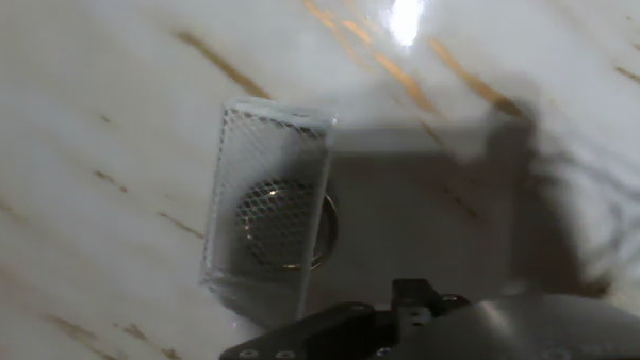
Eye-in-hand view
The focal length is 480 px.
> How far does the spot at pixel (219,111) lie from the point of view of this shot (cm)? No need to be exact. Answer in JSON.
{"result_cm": 28}
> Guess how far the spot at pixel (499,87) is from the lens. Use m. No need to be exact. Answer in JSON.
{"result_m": 0.26}
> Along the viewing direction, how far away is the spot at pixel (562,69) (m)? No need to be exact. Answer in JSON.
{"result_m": 0.26}
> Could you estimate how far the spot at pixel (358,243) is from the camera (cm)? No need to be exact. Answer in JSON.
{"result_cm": 30}
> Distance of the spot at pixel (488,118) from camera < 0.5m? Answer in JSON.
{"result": true}
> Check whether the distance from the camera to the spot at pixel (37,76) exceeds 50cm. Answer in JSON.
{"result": false}
